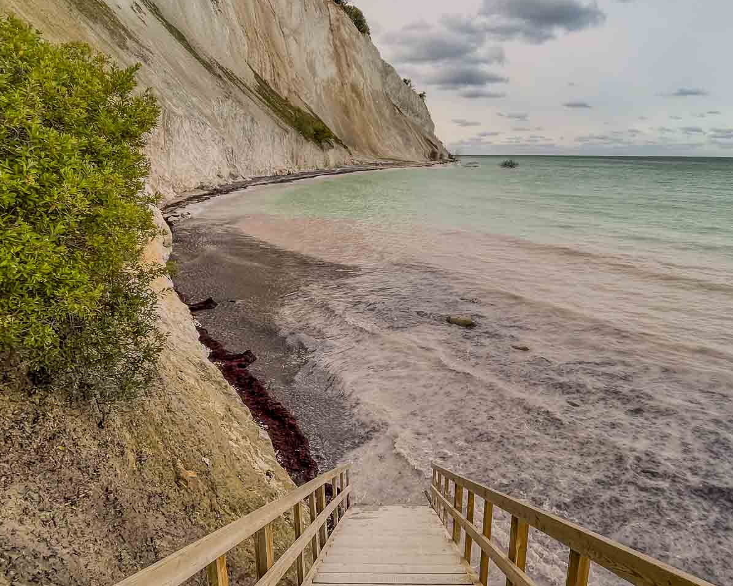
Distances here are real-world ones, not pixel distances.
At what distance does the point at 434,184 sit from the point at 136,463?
198ft

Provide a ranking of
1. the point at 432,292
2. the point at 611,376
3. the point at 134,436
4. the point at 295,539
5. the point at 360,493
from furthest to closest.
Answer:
the point at 432,292, the point at 611,376, the point at 360,493, the point at 134,436, the point at 295,539

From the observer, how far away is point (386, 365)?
34.5ft

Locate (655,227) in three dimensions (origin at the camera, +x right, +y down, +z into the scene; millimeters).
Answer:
(20203, -4570, 28814)

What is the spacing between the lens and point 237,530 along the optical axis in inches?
83.5

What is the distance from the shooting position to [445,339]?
11771mm

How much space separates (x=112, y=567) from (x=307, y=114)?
6897 centimetres

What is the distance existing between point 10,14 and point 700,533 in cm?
1023

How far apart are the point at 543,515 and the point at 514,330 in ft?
34.6

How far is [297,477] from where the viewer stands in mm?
7119

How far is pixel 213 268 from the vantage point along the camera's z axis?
17402 mm

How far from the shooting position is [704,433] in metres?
7.76

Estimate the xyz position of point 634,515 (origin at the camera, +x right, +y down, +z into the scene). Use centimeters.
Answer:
(398, 331, 614)

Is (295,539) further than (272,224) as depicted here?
No

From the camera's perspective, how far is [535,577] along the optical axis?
5.22 m

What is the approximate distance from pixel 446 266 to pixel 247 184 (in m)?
32.8

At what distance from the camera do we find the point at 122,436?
465 cm

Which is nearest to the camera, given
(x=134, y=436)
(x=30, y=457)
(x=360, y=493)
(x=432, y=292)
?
(x=30, y=457)

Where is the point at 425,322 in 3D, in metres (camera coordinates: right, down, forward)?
(1.83, 0.88, 12.93)

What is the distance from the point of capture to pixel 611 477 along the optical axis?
685 cm

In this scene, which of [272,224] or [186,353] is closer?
[186,353]

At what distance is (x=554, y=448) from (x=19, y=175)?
324 inches

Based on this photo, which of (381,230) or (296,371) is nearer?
(296,371)
